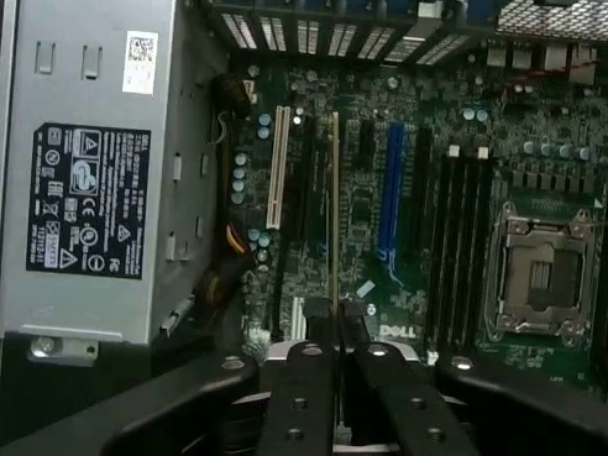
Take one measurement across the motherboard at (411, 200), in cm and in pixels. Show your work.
True size: about 27.6 cm
Opposite edges: (230, 184), (604, 219)
Apparent size = sqrt((604 - 230)^2 + (219 - 184)^2) = 376 px
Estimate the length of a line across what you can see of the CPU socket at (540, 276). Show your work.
True size: about 8.3 cm
Opposite edges: (536, 334), (544, 221)
Apparent size = sqrt((544 - 536)^2 + (334 - 221)^2) = 113 px
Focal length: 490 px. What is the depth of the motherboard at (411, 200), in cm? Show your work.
Distance = focal length * true size / apparent size = 490 * 27.6 / 376 = 36.0 cm
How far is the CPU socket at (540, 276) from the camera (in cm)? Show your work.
Distance = focal length * true size / apparent size = 490 * 8.3 / 113 = 36.0 cm
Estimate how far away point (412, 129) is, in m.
0.35
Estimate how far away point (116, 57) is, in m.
0.21
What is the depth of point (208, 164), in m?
0.31
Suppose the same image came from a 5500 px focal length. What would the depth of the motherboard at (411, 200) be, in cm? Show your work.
Distance = focal length * true size / apparent size = 5500 * 27.6 / 376 = 403.7 cm
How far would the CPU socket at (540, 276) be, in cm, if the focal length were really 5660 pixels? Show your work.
Distance = focal length * true size / apparent size = 5660 * 8.3 / 113 = 415.7 cm
